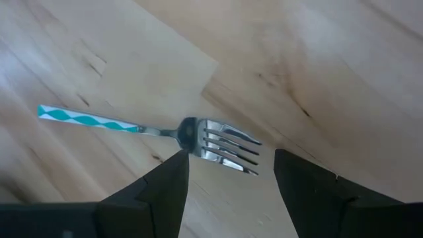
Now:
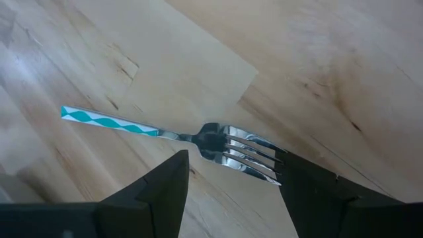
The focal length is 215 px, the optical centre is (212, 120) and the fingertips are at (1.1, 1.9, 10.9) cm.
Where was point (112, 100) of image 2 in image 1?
[83, 97]
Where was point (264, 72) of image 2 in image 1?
[223, 64]
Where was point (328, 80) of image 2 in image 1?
[279, 69]
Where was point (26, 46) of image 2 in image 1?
out of view
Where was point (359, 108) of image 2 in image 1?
[308, 95]
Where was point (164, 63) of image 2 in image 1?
[130, 58]
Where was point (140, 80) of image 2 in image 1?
[109, 76]
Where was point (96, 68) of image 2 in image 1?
[65, 65]
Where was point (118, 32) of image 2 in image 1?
[84, 28]
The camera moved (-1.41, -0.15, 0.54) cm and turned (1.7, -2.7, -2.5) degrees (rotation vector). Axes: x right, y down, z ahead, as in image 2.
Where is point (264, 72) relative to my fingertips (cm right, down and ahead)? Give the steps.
Match in image 1: (223, 64)
Lens distortion: small
Without the rotation = (223, 64) rotated by (-1.7, 2.7, 2.5) degrees = (235, 71)
Shift in x = 235 − 264 = -29 px
Pixels from centre = 235 − 212 = 23 px
Depth = (focal length × move right − pixels from centre × move ahead) ÷ shift = (215 × (-1.41) − 23 × 0.54) ÷ (-29) = (-303.15 − 12.42) ÷ (-29) = -315.57 ÷ (-29) = 10.9 cm
Right of the camera = (x − centre x) × depth ÷ focal length = (264 − 212) × 10.9 ÷ 215 = 2.6 cm
Down from the camera = (y − centre y) × depth ÷ focal length = (72 − 120) × 10.9 ÷ 215 = -2.4 cm
From the fingertips = (right, down, depth) − fingertips = (2.6, -2.4, 10.9) − (1.1, 1.9, 10.9) = (1.5, -4.3, 0.0) cm
Between the fingers? no
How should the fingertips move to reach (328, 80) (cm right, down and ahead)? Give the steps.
Match in image 1: (279, 69)
Lens distortion: small
Without the rotation = (279, 69) rotated by (-1.7, 2.7, 2.5) degrees = (292, 78)
Shift in x = 292 − 328 = -36 px
Pixels from centre = 292 − 212 = 80 px
Depth = (focal length × move right − pixels from centre × move ahead) ÷ shift = (215 × (-1.41) − 80 × 0.54) ÷ (-36) = (-303.15 − 43.2) ÷ (-36) = -346.35 ÷ (-36) = 9.6 cm
Right of the camera = (x − centre x) × depth ÷ focal length = (328 − 212) × 9.6 ÷ 215 = 5.2 cm
Down from the camera = (y − centre y) × depth ÷ focal length = (80 − 120) × 9.6 ÷ 215 = -1.8 cm
From the fingertips = (right, down, depth) − fingertips = (5.2, -1.8, 9.6) − (1.1, 1.9, 10.9) = (4.1, -3.7, -1.3) cm
Between the fingers? no
